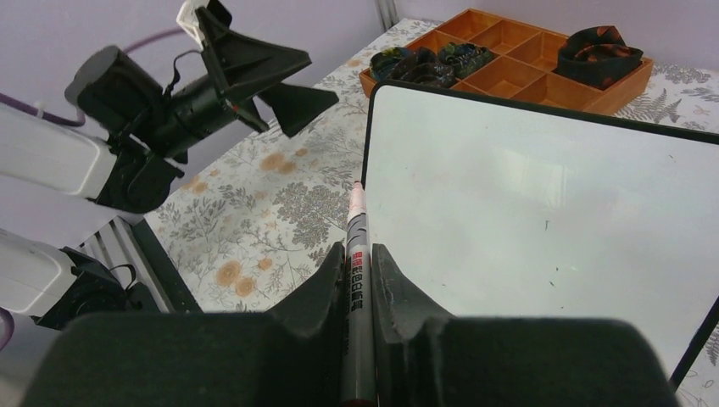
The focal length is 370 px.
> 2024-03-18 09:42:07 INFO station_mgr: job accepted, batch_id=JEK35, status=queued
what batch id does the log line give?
batch id JEK35
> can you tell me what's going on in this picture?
a gripper is holding a marker near a whiteboard on a floral-patterned table, with another black gripper at the left and a wooden tray of dark, crumpled cloth items at the back.
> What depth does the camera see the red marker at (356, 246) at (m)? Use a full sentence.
Looking through the camera, the red marker at (356, 246) is about 0.148 metres away.
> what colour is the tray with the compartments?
it's an orange-brown wood colour.
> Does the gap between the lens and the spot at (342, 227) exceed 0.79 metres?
no
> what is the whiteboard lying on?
a table with a floral covering
